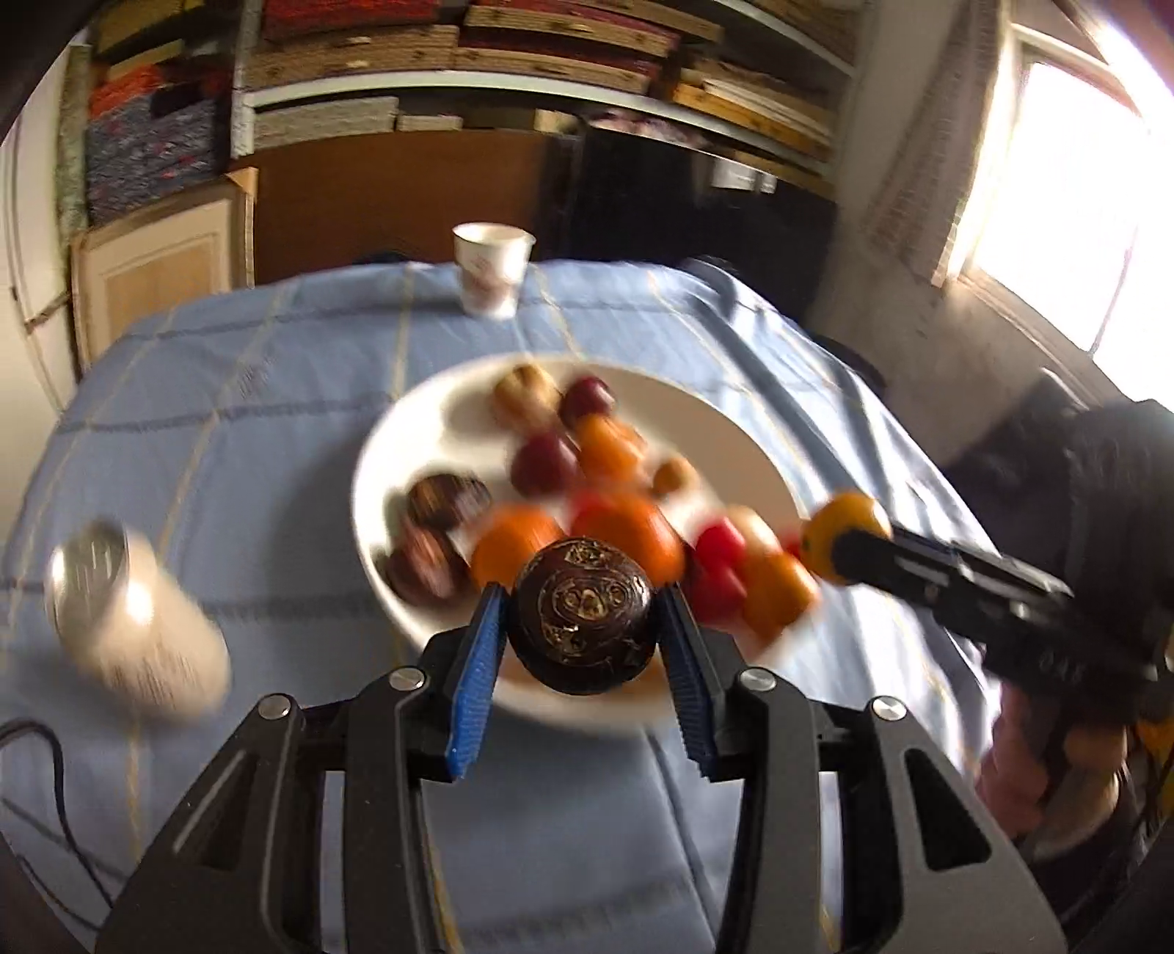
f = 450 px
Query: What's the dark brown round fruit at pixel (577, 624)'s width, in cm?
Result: 3.7
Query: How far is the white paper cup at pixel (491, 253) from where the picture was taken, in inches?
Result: 14.5
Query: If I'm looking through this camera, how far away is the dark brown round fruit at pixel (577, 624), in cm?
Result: 10.8
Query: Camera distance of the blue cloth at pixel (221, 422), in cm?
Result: 26.1
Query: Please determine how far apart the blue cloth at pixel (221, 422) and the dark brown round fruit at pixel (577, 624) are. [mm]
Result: 323
